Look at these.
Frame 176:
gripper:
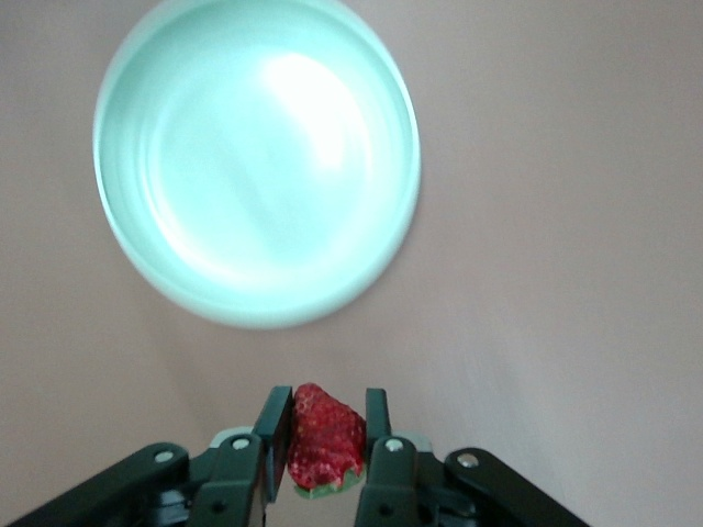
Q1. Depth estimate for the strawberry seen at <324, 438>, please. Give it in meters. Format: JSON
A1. {"answer_m": 0.14}

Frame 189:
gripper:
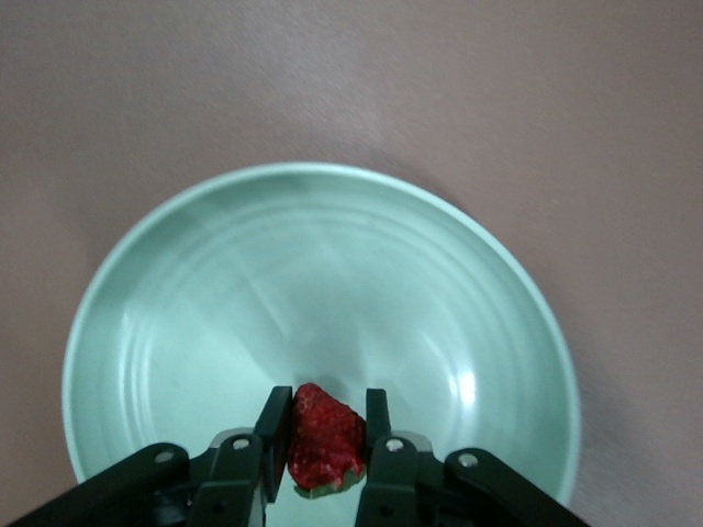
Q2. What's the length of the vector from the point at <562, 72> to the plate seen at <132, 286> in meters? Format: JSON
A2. {"answer_m": 0.19}

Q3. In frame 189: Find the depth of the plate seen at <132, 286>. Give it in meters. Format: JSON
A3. {"answer_m": 0.17}

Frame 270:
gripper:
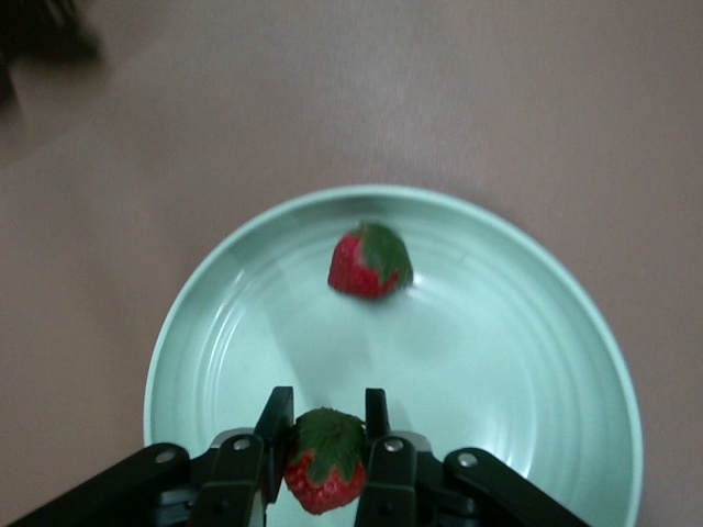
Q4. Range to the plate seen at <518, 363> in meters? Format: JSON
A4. {"answer_m": 0.18}

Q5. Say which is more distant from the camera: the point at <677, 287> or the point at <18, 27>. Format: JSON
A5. {"answer": "point at <18, 27>"}

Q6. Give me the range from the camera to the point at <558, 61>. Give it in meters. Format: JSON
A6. {"answer_m": 0.18}

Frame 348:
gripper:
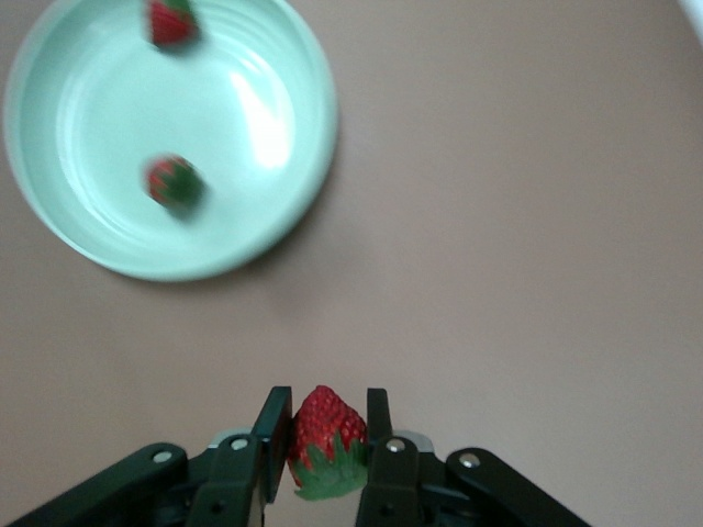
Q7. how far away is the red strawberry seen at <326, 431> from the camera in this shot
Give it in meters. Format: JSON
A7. {"answer_m": 0.14}

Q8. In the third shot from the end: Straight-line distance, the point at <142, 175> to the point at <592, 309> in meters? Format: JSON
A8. {"answer_m": 0.20}

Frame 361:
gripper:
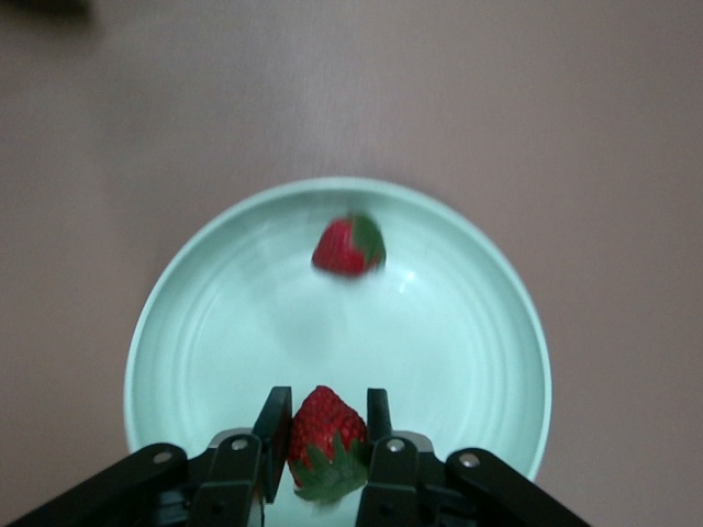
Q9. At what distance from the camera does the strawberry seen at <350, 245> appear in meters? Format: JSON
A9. {"answer_m": 0.20}

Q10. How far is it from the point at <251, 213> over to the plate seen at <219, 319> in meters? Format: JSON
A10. {"answer_m": 0.06}

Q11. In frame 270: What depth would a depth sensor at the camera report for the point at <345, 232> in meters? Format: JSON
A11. {"answer_m": 0.19}

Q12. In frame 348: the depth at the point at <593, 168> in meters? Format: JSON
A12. {"answer_m": 0.28}

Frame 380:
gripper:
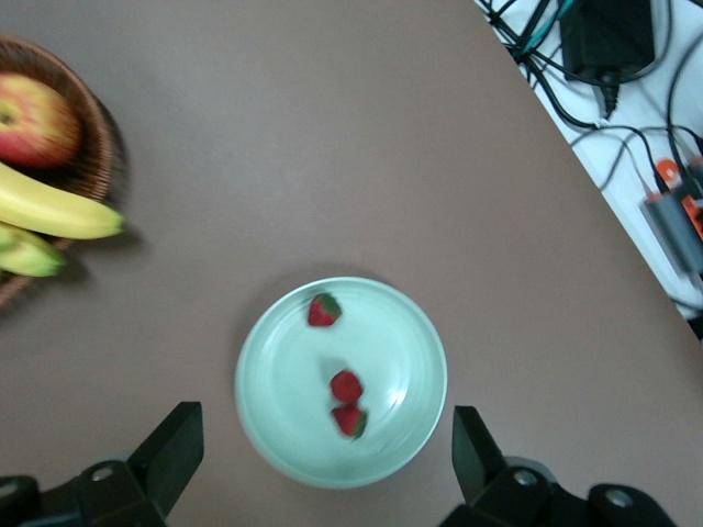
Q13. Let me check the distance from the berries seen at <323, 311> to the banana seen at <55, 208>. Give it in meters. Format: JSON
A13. {"answer_m": 0.23}

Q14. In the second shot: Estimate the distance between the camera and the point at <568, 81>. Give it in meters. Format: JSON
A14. {"answer_m": 0.17}

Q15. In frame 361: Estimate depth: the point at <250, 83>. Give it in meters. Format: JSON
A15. {"answer_m": 0.23}

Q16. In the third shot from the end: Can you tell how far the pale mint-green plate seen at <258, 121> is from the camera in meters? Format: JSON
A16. {"answer_m": 0.28}

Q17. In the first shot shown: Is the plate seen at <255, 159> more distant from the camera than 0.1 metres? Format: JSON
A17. {"answer": true}

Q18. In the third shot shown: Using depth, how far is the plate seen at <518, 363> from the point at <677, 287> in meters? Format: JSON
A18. {"answer_m": 0.07}

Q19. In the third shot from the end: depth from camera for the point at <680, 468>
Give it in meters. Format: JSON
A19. {"answer_m": 0.27}

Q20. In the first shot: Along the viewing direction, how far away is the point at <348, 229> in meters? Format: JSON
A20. {"answer_m": 0.28}

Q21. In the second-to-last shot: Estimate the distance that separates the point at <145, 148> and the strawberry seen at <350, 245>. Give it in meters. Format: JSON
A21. {"answer_m": 0.12}

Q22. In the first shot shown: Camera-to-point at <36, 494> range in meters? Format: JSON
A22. {"answer_m": 0.32}

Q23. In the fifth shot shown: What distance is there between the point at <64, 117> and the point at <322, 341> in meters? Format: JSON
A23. {"answer_m": 0.18}

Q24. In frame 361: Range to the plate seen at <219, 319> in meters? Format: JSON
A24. {"answer_m": 0.22}

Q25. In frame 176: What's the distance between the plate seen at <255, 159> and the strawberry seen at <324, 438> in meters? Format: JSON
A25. {"answer_m": 0.19}

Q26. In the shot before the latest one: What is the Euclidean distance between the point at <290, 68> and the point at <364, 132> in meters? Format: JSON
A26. {"answer_m": 0.05}

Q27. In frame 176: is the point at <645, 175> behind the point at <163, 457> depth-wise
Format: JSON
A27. {"answer": true}

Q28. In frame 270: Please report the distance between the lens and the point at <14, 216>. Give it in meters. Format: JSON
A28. {"answer_m": 0.23}

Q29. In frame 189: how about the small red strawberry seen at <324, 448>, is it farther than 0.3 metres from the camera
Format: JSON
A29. {"answer": false}

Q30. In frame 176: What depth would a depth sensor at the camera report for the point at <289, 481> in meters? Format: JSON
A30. {"answer_m": 0.30}

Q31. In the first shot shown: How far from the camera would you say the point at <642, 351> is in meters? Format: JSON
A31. {"answer_m": 0.28}

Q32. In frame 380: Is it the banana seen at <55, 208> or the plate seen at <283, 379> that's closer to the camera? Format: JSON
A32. {"answer": "banana"}

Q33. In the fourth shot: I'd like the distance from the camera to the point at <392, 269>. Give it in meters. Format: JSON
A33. {"answer_m": 0.28}

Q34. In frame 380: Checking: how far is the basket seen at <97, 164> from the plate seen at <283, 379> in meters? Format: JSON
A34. {"answer_m": 0.26}

